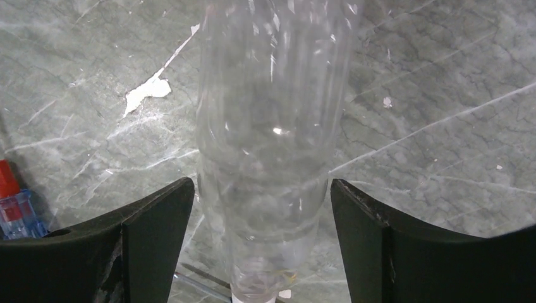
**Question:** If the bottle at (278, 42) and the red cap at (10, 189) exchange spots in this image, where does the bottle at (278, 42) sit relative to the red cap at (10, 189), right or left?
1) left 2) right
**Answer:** 1

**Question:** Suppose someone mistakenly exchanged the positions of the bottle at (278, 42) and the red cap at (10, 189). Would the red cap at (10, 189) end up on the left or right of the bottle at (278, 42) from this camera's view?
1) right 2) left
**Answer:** 1

